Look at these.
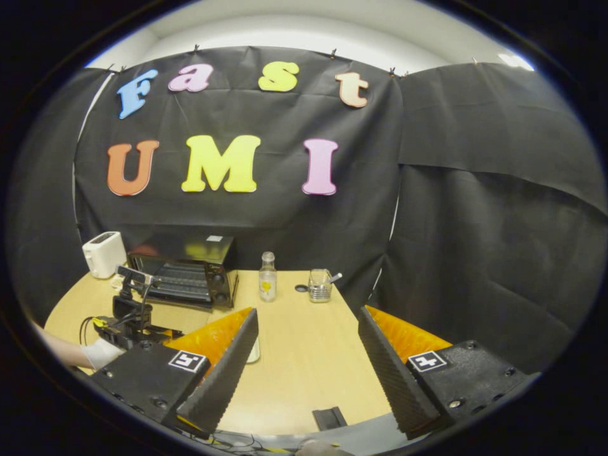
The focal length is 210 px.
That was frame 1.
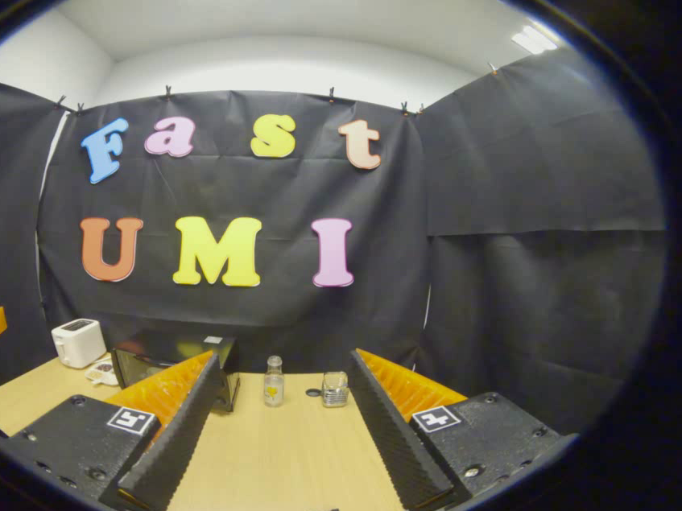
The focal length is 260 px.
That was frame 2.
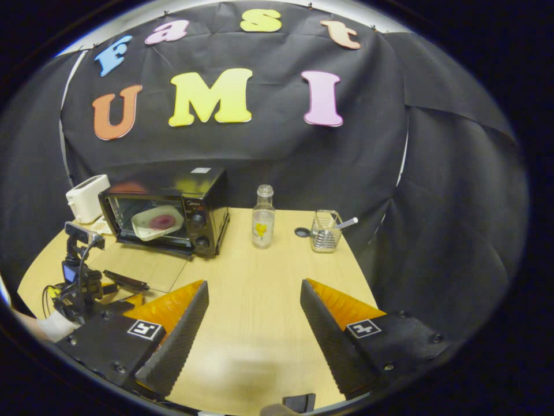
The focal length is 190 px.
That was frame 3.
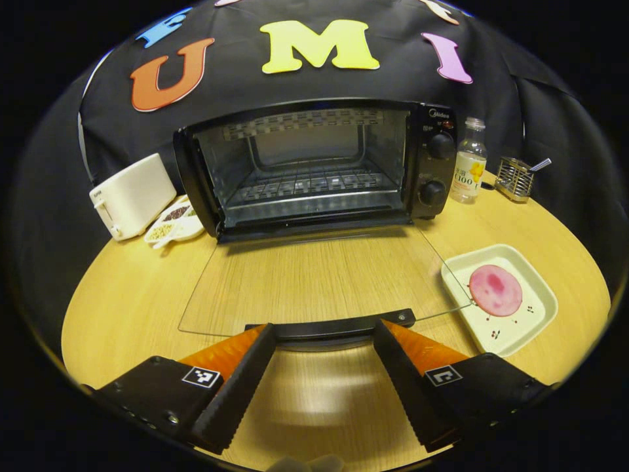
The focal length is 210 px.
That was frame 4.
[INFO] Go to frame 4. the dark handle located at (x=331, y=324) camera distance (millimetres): 149
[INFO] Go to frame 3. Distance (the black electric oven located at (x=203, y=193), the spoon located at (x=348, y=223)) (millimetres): 359
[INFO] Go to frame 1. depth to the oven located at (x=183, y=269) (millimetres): 650
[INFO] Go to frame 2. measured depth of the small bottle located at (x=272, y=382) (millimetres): 615
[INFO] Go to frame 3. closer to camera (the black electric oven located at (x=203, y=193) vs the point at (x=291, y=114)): black electric oven located at (x=203, y=193)
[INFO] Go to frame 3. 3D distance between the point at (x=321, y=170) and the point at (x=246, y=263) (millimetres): 532
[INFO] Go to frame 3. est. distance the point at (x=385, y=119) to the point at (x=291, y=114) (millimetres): 449
